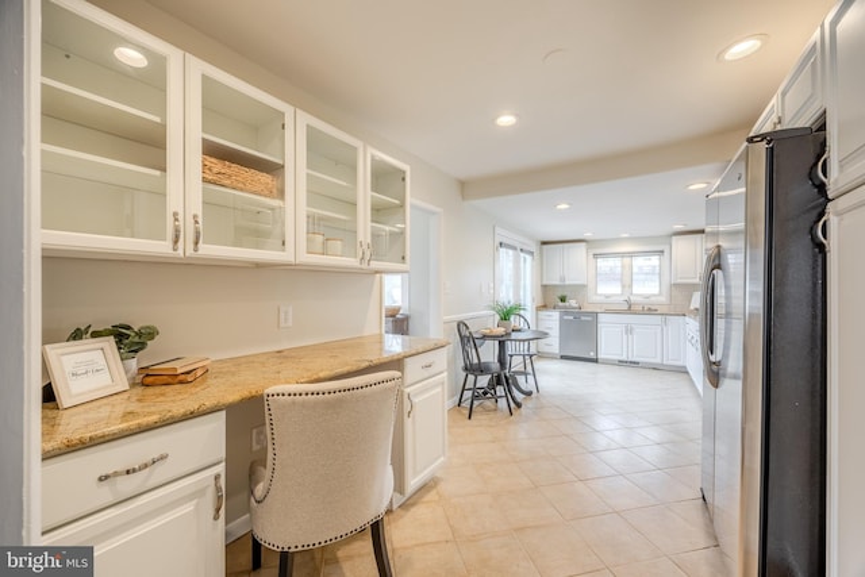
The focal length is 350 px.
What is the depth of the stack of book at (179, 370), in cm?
126.5
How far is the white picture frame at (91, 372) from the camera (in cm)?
107.6
